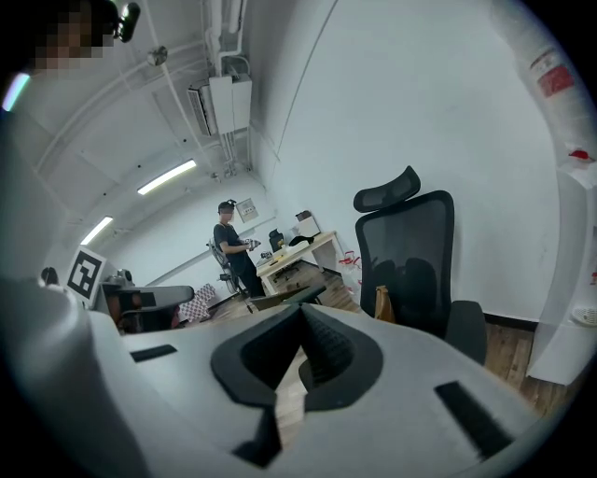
i need the depth for the spot at column 203, row 242
Use m. Number only.
=> 3.22
Would you say the spot at column 244, row 178 is behind the spot at column 245, row 121, depth-wise, from the camera's view? True or false?
=> true
Work out how far the spot at column 242, row 228 is from the camera's viewpoint. Use m. Number only.
=> 3.61
